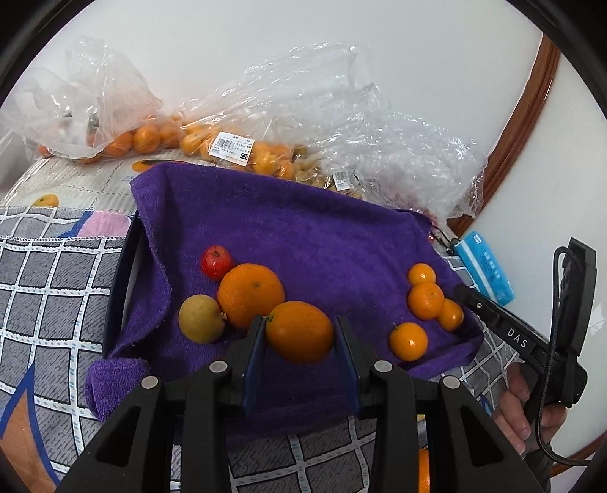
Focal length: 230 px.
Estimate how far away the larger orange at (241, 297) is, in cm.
13.8
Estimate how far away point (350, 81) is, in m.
0.24
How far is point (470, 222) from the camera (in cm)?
55.8
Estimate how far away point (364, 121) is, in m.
0.29
